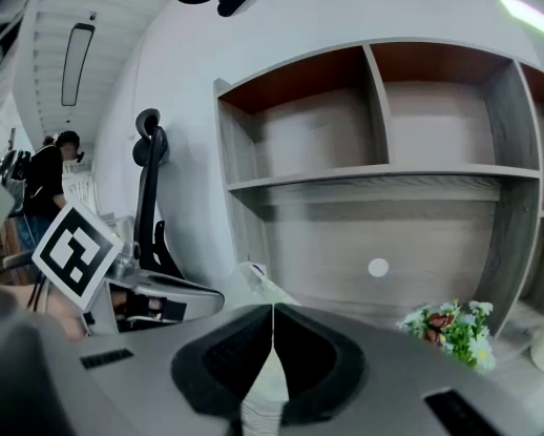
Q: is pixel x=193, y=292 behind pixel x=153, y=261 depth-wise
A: No.
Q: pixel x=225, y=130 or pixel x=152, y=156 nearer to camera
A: It looks like pixel x=225, y=130 is nearer.
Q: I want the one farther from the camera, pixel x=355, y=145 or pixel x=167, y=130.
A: The farther one is pixel x=167, y=130.
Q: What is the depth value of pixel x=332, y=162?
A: About 13.6 in.
